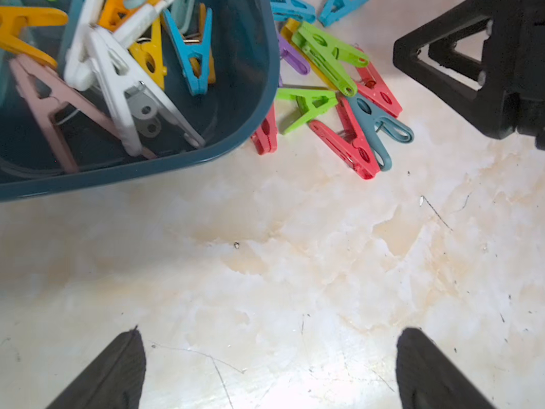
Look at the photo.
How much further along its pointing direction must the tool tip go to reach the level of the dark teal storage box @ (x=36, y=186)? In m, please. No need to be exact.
0.04 metres
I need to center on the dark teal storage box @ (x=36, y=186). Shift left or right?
left
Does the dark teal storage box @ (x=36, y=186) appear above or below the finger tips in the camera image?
above
